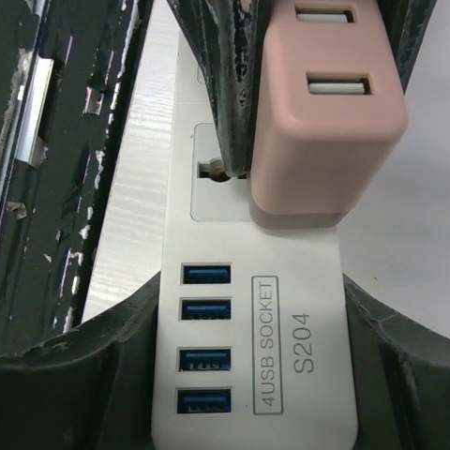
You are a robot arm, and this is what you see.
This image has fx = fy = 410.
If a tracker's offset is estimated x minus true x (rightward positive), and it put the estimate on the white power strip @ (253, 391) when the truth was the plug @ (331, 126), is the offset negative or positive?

Negative.

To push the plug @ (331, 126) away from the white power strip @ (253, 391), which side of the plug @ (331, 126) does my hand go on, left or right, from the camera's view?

Left.

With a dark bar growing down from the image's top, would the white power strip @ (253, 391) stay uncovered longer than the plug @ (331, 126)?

Yes.

